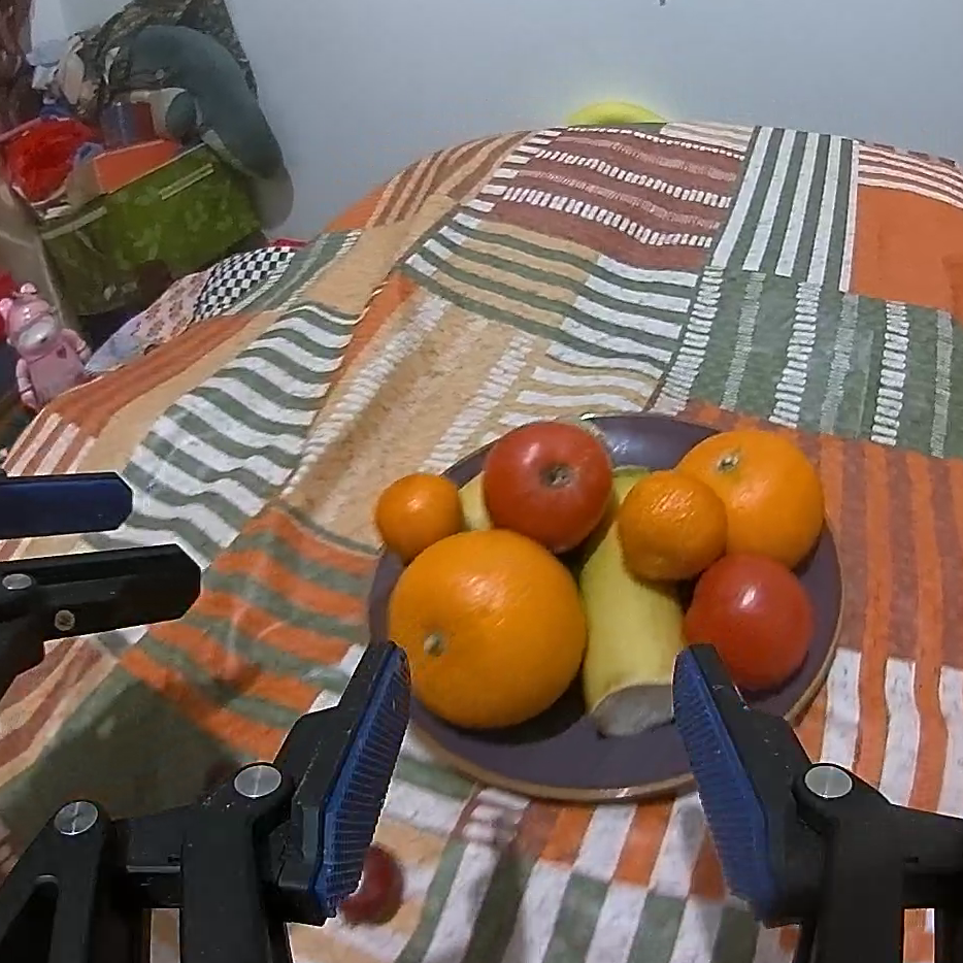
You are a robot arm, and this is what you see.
Is the 2cm opening of the gripper wide enough for the small orange fruit @ (x=672, y=522)? True or false?
false
As seen in the frame, should the dark round plate @ (x=558, y=755) be carried up or down to reach the small orange fruit @ (x=672, y=522)?
up
Camera stays still; the small orange fruit @ (x=672, y=522) moves. Right or left to be horizontally centred?
left
